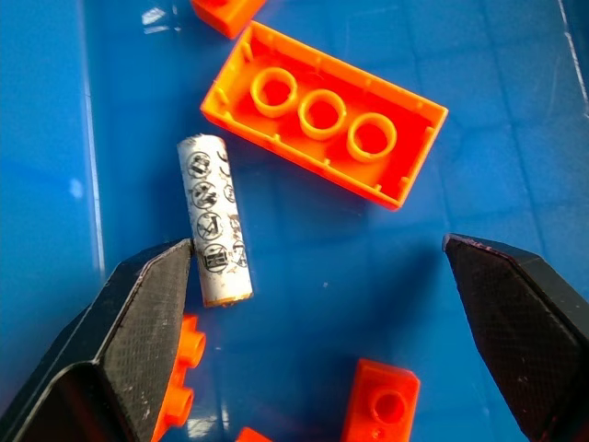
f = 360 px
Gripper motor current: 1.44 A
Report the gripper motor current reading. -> The gripper motor current is 1.44 A.
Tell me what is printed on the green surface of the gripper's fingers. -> The gripper's fingers are black, not green, and no printing can be seen on them.
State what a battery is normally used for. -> A battery is normally used to supply electrical power to a device.
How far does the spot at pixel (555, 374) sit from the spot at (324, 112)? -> approx. 3.1 inches
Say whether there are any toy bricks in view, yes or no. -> Yes, there are.
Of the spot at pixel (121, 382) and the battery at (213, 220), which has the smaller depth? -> the spot at pixel (121, 382)
